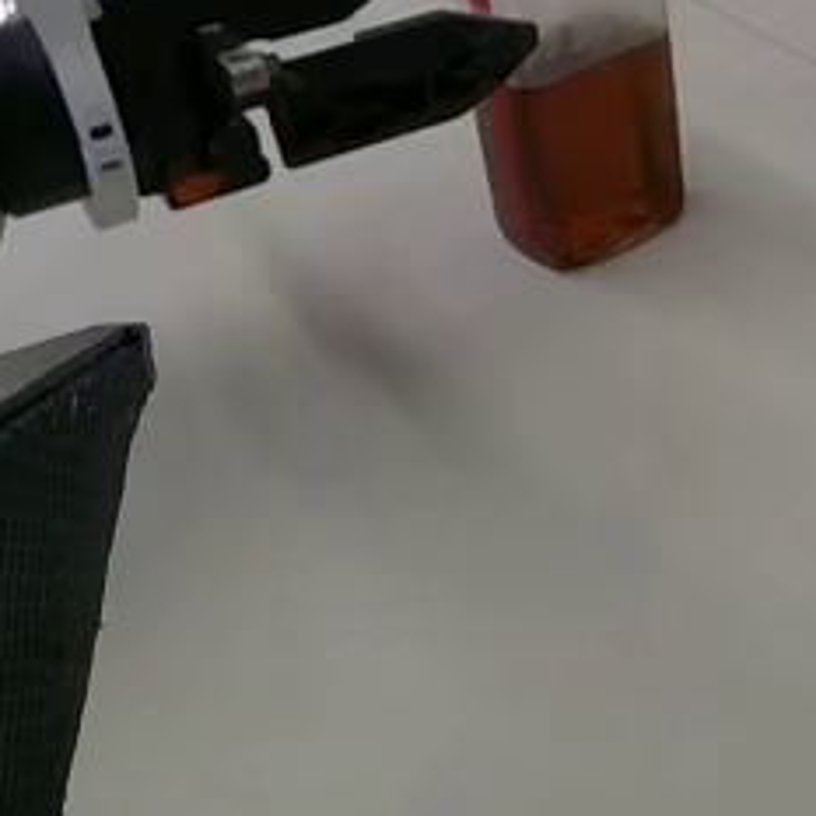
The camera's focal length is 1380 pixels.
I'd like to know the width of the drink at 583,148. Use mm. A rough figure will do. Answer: roughly 57 mm
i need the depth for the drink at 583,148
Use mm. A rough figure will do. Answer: roughly 400 mm
